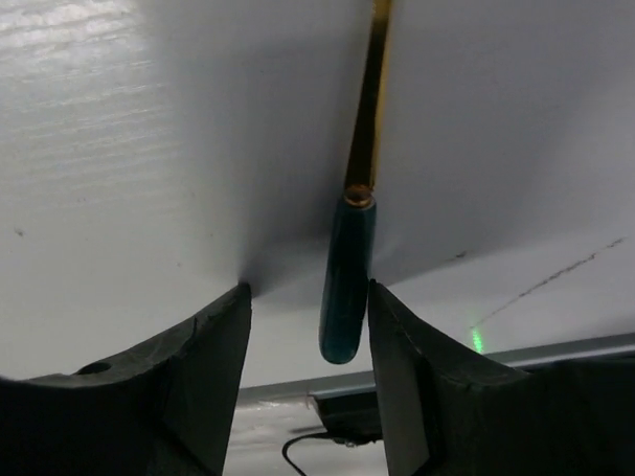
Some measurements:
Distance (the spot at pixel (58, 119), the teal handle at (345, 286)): 8.7 centimetres.
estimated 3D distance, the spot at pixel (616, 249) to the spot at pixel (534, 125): 7.4 centimetres.
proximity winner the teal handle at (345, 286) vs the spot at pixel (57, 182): The spot at pixel (57, 182).
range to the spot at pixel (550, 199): 11.9 centimetres.
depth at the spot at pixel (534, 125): 9.8 centimetres.
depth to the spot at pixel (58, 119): 9.0 centimetres.
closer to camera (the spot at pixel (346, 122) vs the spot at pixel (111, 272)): The spot at pixel (346, 122).
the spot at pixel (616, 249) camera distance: 14.1 centimetres.
